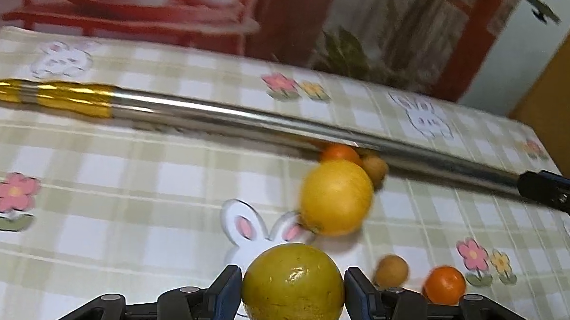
> Could you tell me whether the big yellow orange @ x=336, y=195 would fit into a gap 11 cm wide?
(A) Yes
(B) No
A
> Between the yellow-green fruit @ x=293, y=294 and the big yellow orange @ x=336, y=195, which is at greater depth?
(A) the yellow-green fruit
(B) the big yellow orange
B
